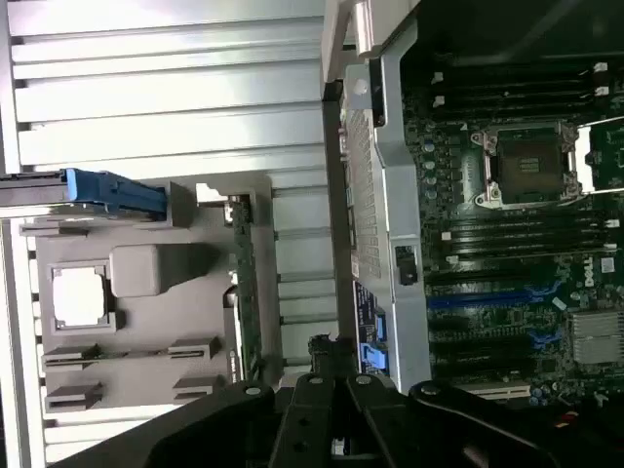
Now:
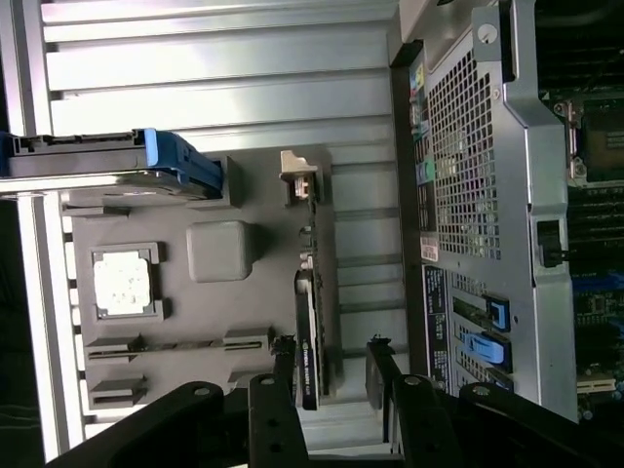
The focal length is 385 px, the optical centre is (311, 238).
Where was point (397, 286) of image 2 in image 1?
[333, 299]
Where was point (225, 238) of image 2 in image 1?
[141, 259]
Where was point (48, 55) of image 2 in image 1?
[16, 90]
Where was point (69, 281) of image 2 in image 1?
[33, 295]
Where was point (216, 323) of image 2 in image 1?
[166, 333]
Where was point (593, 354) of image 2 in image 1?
[514, 362]
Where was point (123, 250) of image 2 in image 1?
[80, 266]
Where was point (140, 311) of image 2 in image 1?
[95, 322]
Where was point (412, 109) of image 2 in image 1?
[340, 140]
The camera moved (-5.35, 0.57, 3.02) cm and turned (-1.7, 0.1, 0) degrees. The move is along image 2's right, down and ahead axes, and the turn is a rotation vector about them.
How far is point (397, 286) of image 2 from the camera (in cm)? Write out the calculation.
Same point in image 1: (333, 299)
Lens distortion: small
Corrected for the turn = (333, 299) rotated by (1.7, -0.1, 0) degrees = (332, 287)
Shift in x = 332 - 397 = -65 px
Pixels from centre = 332 - 311 = 21 px
Depth = (focal length * move right - pixels from centre * move ahead) / shift = (385 * (-5.35) - 21 * 3.02) / (-65) = (-2059.75 - 63.42) / (-65) = -2123.17 / (-65) = 32.7 cm
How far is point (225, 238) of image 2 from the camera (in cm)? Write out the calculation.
Same point in image 1: (141, 259)
Lens distortion: small
Corrected for the turn = (141, 259) rotated by (1.7, -0.1, 0) degrees = (140, 248)
Shift in x = 140 - 225 = -85 px
Pixels from centre = 140 - 311 = -171 px
Depth = (focal length * move right - pixels from centre * move ahead) / shift = (385 * (-5.35) - (-171) * 3.02) / (-85) = (-2059.75 - (-516.42)) / (-85) = -1543.33 / (-85) = 18.2 cm
